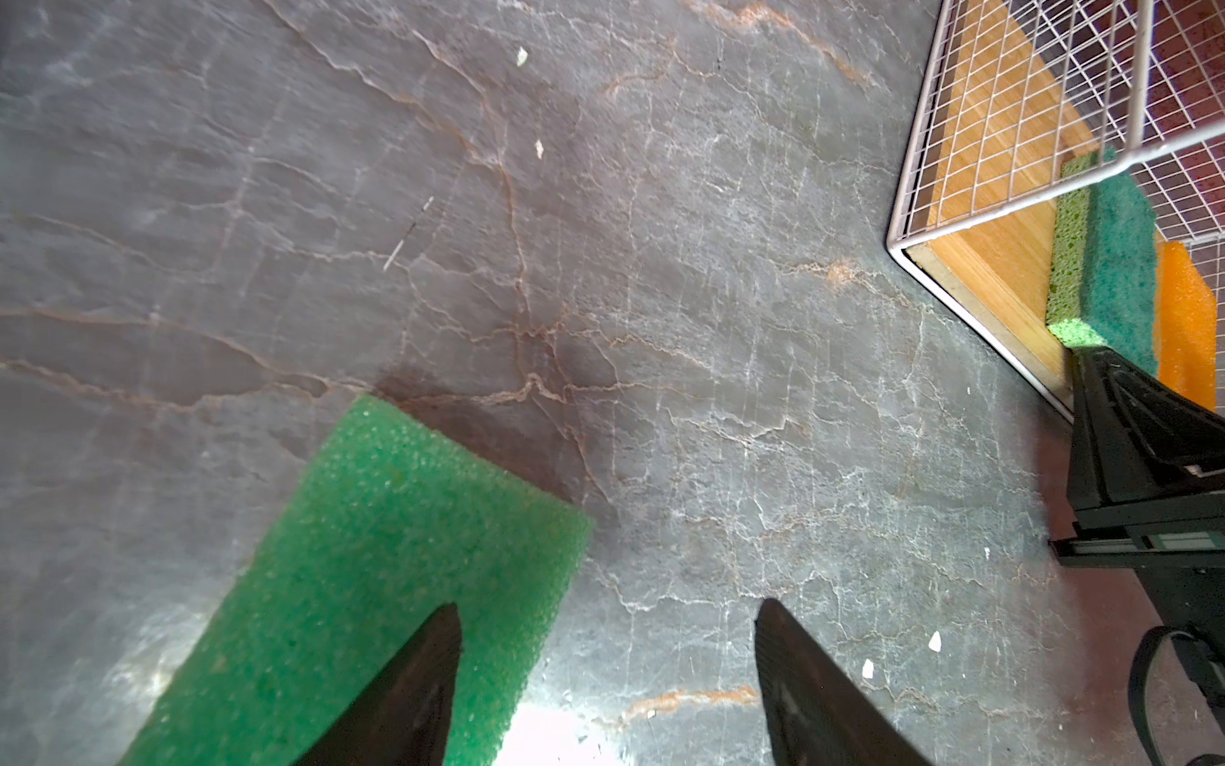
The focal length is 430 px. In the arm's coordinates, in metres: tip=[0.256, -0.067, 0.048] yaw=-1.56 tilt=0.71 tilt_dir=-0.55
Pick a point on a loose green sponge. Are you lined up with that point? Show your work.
Loose green sponge: at (371, 563)
Going straight down, the gripper lands at: (570, 597)
Offset right in the image ≈ -0.047 m
Offset up in the image ≈ 0.014 m
Image right, in the arm's axes = (cos(yaw), sin(yaw)) = (cos(-1.56), sin(-1.56)) = (0.011, -1.000)
Image up, in the arm's axes = (-sin(yaw), cos(yaw)) = (1.000, 0.011)
Move = offset right × image right + offset up × image up = -0.047 × (0.011, -1.000) + 0.014 × (1.000, 0.011) = (0.013, 0.047) m
Goal = tip + move = (0.256, -0.067) + (0.013, 0.047) = (0.269, -0.020) m
Distance to move = √(0.013² + 0.047²) = 0.049 m
Lined up (within 0.02 m)? 0.049 ≥ 0.02, so no
